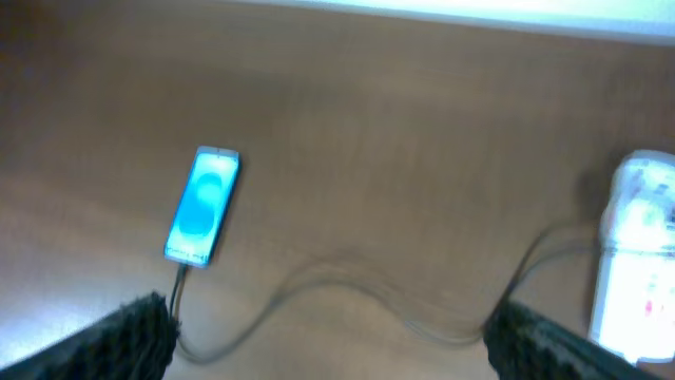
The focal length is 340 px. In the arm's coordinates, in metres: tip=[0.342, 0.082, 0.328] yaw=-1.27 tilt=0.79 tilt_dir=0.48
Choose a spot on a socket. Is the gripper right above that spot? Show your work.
Socket: pixel (633, 253)
Where the gripper would land: (385, 312)
Gap right in the picture: about 0.260 m
Gap up in the picture: about 0.059 m
Picture right, in the arm's axes = (cos(yaw), sin(yaw)) = (cos(-1.27), sin(-1.27)) = (0.296, -0.955)
Picture up, in the arm's axes = (-sin(yaw), cos(yaw)) = (0.955, 0.296)
Move = gap right * picture right + gap up * picture up = 0.260 * (0.296, -0.955) + 0.059 * (0.955, 0.296) = (0.133, -0.231) m
New position = tip + move = (0.342, 0.082) + (0.133, -0.231) = (0.475, -0.149) m
Distance to move = sqrt(0.133^2 + (-0.231)^2) = 0.267 m
Lined up (within 0.02 m)? 0.267 >= 0.02, so no
